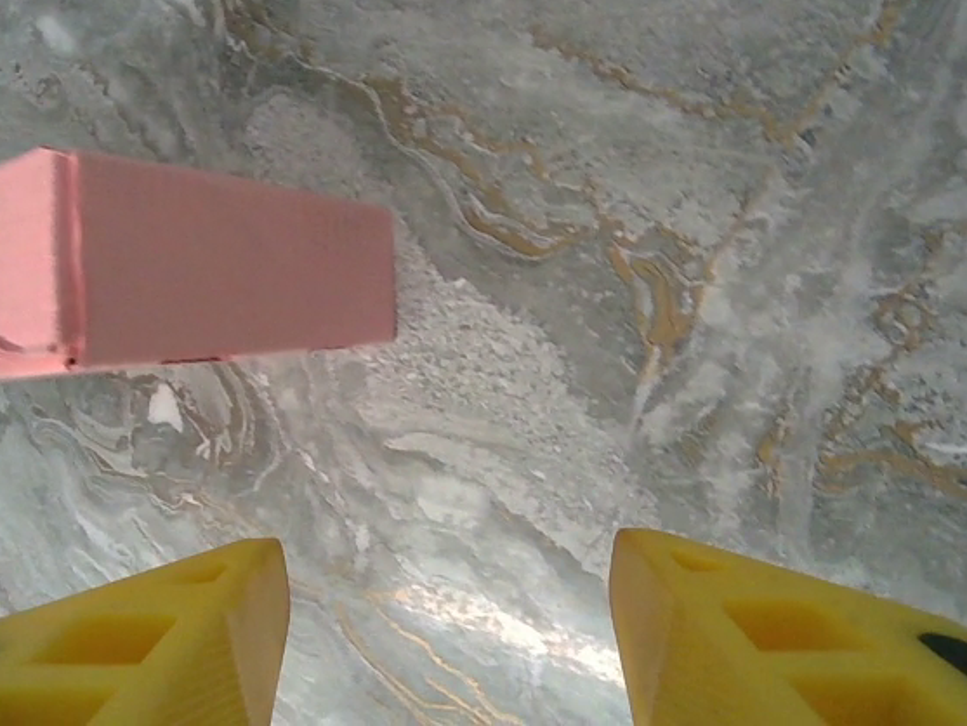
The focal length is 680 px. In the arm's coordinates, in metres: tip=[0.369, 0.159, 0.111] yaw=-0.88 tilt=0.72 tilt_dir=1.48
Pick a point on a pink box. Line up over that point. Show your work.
Pink box: pixel (59, 261)
Where the gripper would land: (640, 458)
Error right in the picture ≈ -0.076 m
Error up in the picture ≈ 0.047 m
Picture right, in the arm's axes = (cos(yaw), sin(yaw)) = (cos(-0.88), sin(-0.88)) = (0.637, -0.771)
Picture up, in the arm's axes = (-sin(yaw), cos(yaw)) = (0.771, 0.637)
Move = error right * picture right + error up * picture up = -0.076 * (0.637, -0.771) + 0.047 * (0.771, 0.637) = (-0.012, 0.089) m
New position = tip + move = (0.369, 0.159) + (-0.012, 0.089) = (0.357, 0.248) m
Distance to move = sqrt((-0.012)^2 + 0.089^2) = 0.090 m
Lined up already (within 0.02 m)? 0.090 >= 0.02, so no
